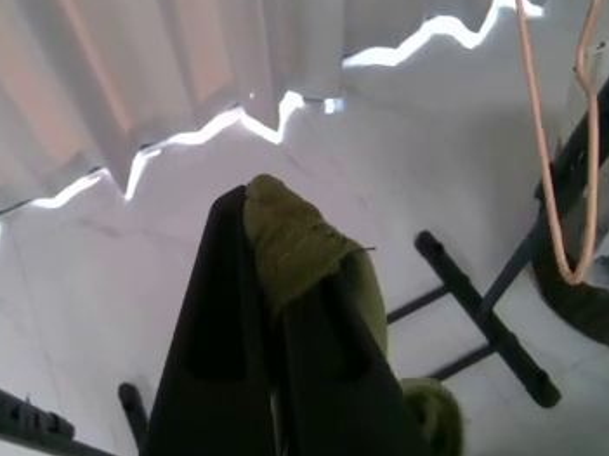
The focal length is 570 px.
How much farther than pixel column 115, row 23 is pixel column 129, row 302 from the camera, in m? -> 0.17
Tell me the distance between the camera and pixel column 183, row 167. Use m. -> 1.40
What's the z-distance of pixel column 80, row 370 from the camera, in m? -> 1.16
distance camera pixel column 59, row 160
Use m. -> 1.27
Camera distance of pixel column 111, row 429, in m? -> 1.10
What distance is pixel column 294, row 78 from the camera at, in m? -> 1.41
